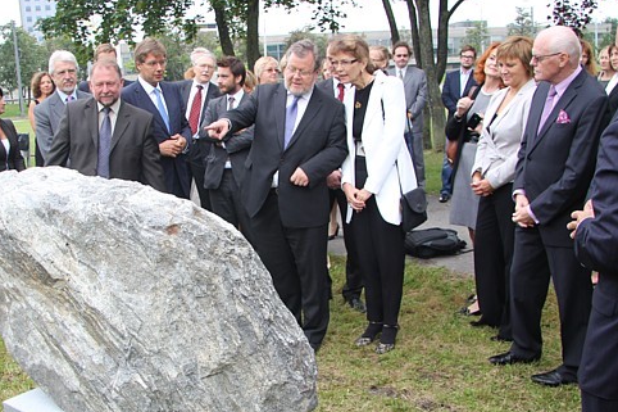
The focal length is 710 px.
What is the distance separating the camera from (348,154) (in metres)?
5.24

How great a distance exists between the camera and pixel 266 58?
705cm

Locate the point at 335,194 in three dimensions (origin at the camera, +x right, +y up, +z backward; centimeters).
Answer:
(25, 11, -699)

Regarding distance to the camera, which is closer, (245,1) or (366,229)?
(366,229)

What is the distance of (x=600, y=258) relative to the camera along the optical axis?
8.26 feet

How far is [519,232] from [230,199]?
250 cm

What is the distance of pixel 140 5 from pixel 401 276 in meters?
12.3

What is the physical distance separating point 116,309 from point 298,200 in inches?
103

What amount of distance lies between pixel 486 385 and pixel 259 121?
2.41 m

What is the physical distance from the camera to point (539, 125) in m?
4.54

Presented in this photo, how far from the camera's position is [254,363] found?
267cm

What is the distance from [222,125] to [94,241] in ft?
8.02

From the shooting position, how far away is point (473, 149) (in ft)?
20.0

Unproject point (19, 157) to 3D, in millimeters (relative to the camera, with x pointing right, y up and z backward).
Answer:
(-3071, 522, -7345)

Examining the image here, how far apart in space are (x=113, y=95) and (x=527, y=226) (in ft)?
9.96

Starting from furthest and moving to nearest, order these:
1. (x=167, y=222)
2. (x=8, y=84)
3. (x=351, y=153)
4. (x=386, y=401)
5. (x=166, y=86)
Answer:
(x=8, y=84), (x=166, y=86), (x=351, y=153), (x=386, y=401), (x=167, y=222)

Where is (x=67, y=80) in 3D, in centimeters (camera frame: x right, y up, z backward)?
(-236, 123, -682)

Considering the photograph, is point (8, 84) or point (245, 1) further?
point (8, 84)

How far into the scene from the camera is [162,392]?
2616 mm

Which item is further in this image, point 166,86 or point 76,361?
point 166,86

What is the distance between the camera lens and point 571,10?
49.9 ft

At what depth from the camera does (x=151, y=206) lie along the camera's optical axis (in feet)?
8.66

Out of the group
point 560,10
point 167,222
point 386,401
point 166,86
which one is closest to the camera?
point 167,222
